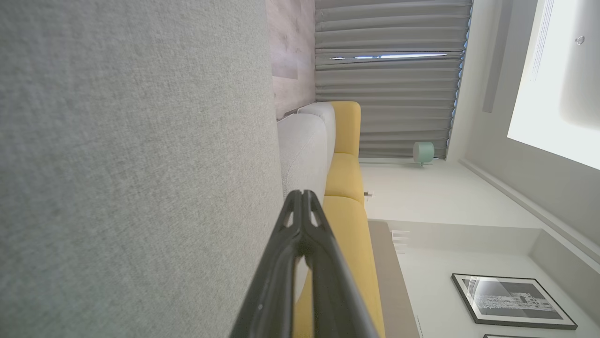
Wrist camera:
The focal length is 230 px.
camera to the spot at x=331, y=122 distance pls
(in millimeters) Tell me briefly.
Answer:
The z-distance from the camera to the spot at x=331, y=122 is 2077 millimeters.
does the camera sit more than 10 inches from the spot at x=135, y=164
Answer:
No.
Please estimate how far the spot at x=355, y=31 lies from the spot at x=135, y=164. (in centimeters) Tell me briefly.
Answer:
The real-world distance between the spot at x=355, y=31 and the spot at x=135, y=164 is approximately 373.9 centimeters.
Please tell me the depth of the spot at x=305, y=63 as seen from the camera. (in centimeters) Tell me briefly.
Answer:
In this image, the depth of the spot at x=305, y=63 is roughly 262.3 centimeters.
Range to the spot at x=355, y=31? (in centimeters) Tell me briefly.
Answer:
The spot at x=355, y=31 is at a depth of 313.5 centimeters.
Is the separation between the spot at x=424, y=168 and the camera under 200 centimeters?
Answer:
No.
